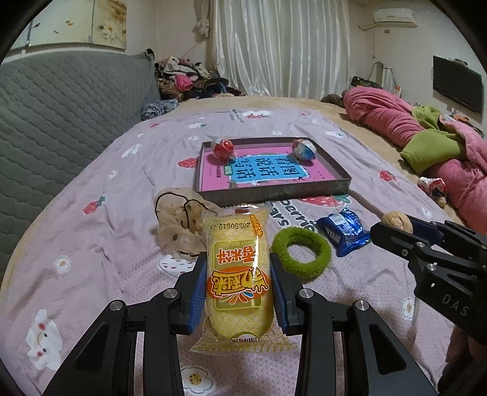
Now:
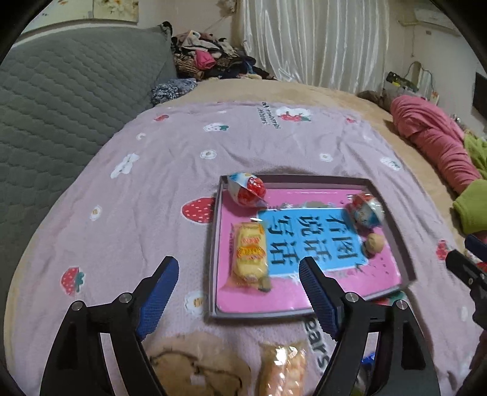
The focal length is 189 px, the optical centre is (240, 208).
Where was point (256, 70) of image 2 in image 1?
[229, 90]
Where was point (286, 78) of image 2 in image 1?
[256, 94]
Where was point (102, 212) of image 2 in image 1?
[117, 173]
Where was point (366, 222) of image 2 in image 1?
[303, 154]
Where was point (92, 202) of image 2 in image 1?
[109, 169]
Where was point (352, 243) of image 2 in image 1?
[295, 168]
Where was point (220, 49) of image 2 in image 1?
[196, 72]
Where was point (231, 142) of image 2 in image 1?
[209, 131]
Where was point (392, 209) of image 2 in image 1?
[331, 154]
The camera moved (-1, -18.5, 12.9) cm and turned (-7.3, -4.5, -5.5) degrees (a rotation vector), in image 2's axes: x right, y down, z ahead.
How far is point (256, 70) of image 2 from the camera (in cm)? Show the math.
Match in image 1: (229, 90)
Lens distortion: too large to triangulate
Estimated depth ≈ 158.5 cm
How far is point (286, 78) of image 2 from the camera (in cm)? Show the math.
Match in image 1: (256, 94)
Lens distortion: too large to triangulate
Estimated depth ≈ 179.7 cm
